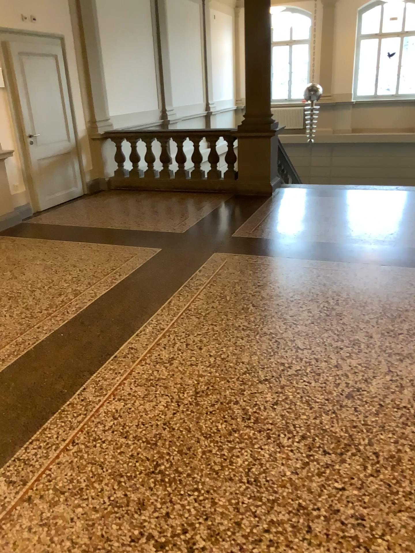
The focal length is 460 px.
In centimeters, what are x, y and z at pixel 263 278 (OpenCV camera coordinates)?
(46, 7, 373)

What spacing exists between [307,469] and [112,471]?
2.65ft

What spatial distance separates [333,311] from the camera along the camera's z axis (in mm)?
3174

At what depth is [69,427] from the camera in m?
2.18

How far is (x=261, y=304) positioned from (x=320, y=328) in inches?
19.6

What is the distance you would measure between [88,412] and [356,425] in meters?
1.29

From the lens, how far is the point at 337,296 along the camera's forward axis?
11.1ft

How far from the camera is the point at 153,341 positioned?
289 centimetres

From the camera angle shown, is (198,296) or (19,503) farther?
(198,296)

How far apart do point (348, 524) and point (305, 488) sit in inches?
8.1

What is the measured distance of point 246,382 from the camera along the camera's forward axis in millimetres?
2455

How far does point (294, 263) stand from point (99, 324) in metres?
1.78

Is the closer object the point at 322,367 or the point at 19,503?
the point at 19,503

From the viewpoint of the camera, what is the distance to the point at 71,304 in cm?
344

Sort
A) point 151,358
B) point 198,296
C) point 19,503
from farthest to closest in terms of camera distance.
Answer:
point 198,296 → point 151,358 → point 19,503

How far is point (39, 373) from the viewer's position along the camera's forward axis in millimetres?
2617

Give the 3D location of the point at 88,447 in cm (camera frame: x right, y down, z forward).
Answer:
(-53, 79, 205)

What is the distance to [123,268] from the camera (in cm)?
410

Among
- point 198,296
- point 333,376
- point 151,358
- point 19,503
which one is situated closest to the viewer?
point 19,503

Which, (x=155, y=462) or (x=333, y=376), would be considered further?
(x=333, y=376)

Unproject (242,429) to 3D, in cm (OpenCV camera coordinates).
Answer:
(16, 74, 212)

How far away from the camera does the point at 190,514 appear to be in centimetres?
171

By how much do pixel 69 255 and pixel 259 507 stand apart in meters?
3.35
